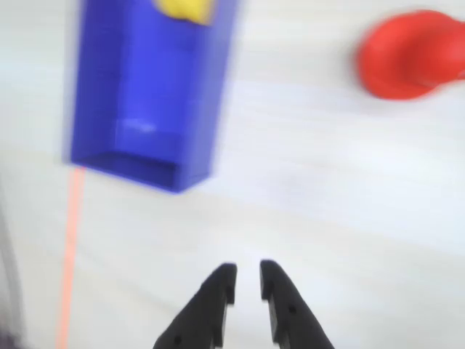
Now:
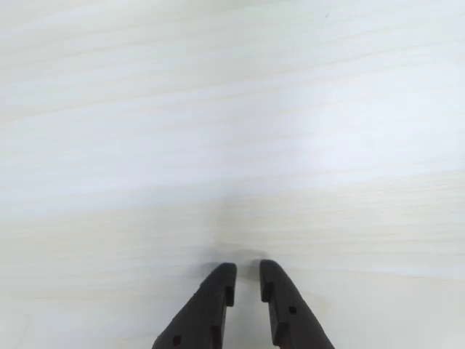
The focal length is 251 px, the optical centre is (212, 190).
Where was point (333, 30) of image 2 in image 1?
out of view
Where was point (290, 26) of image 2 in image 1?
out of view
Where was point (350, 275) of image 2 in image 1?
out of view
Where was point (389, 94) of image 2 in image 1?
out of view
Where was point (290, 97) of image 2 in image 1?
out of view
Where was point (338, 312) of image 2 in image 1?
out of view
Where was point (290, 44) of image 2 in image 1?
out of view
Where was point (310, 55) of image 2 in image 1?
out of view
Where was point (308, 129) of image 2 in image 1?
out of view
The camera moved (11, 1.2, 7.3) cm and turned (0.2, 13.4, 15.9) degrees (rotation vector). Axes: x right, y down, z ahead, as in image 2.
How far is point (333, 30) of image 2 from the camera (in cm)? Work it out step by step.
In image 1: out of view, so can't triangulate
Depth ≈ 11.9 cm
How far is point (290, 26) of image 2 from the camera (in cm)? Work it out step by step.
In image 1: out of view, so can't triangulate
Depth ≈ 12.3 cm
